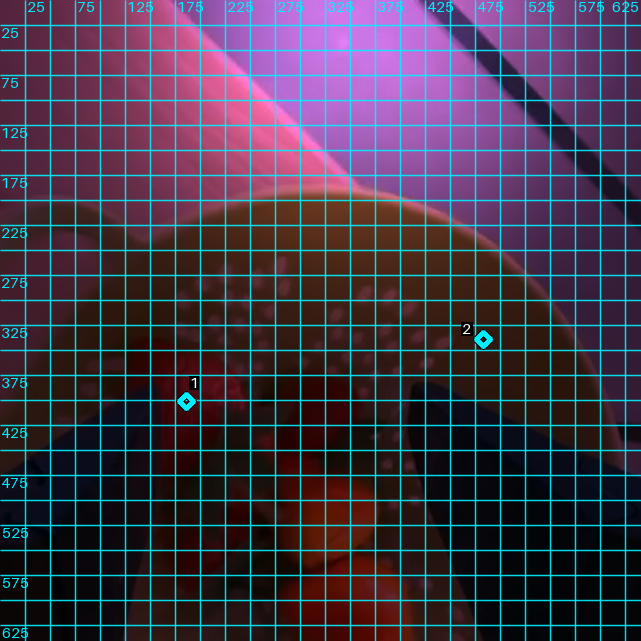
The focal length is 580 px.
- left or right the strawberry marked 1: left
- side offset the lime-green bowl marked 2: right by 56 mm
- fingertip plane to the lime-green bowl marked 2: 53 mm
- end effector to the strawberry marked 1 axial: 36 mm
